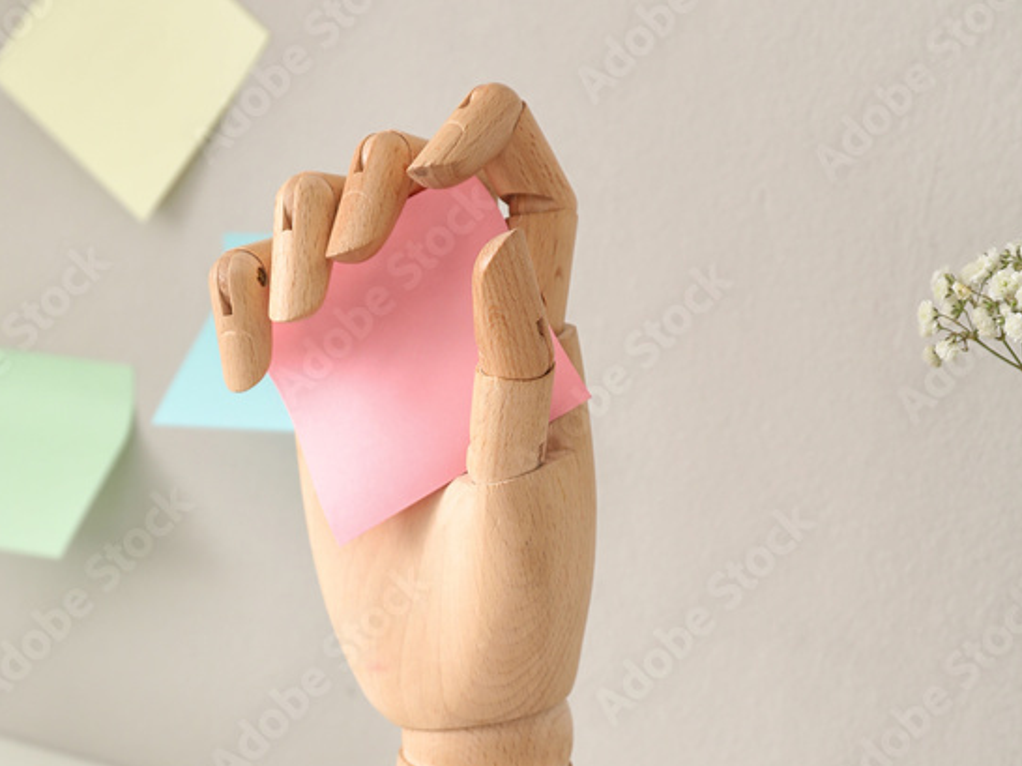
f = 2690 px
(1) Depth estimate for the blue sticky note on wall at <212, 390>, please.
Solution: 89.5 centimeters.
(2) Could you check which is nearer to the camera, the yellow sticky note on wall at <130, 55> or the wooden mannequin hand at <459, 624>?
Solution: The wooden mannequin hand.
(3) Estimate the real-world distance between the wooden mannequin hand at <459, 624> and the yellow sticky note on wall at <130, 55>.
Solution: 30.4 centimeters.
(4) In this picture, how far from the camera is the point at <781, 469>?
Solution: 80.9 centimeters.
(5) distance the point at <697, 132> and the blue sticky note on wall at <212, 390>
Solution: 19.2 centimeters.
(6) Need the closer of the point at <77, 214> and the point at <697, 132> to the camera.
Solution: The point at <697, 132>.
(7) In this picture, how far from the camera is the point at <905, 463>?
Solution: 78.8 centimeters.
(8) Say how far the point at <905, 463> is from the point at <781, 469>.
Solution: 4.0 centimeters.
